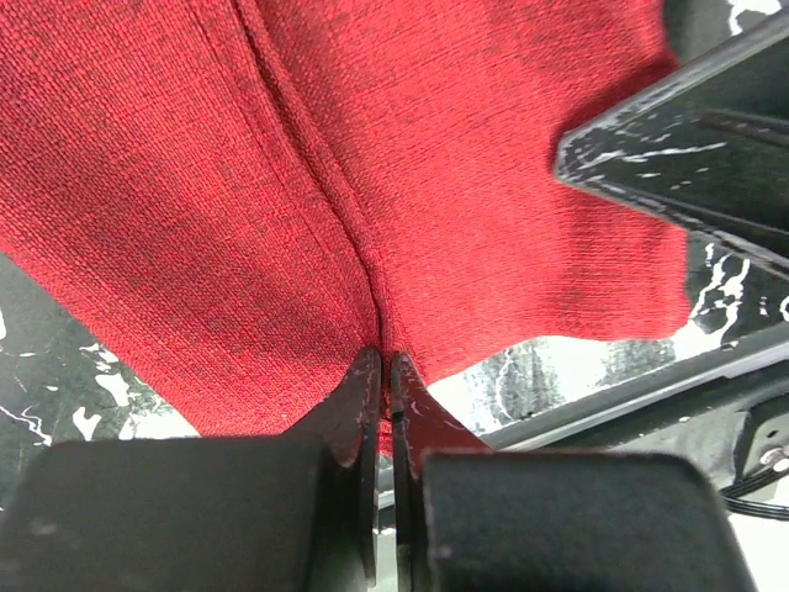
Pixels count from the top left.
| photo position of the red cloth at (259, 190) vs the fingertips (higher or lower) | higher |
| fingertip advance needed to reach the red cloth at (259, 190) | 1.6 centimetres |
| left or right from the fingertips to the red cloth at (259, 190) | left |
